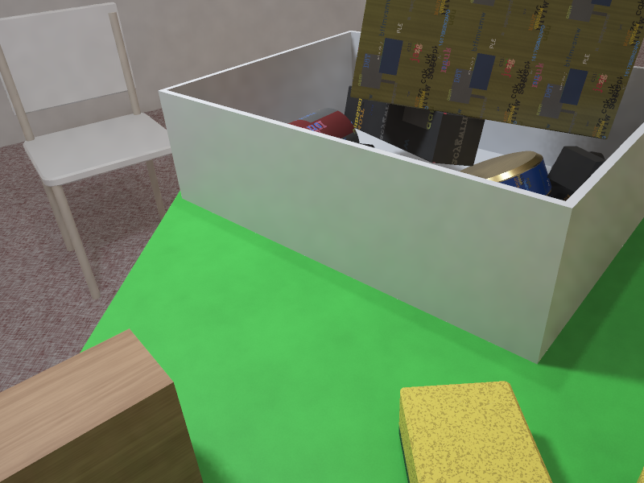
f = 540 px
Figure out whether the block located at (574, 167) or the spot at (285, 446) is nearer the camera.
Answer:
The spot at (285, 446)
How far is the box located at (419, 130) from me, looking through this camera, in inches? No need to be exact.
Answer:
18in
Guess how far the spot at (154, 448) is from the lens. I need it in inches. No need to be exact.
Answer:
10in
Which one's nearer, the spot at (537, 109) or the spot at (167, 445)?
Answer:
The spot at (167, 445)
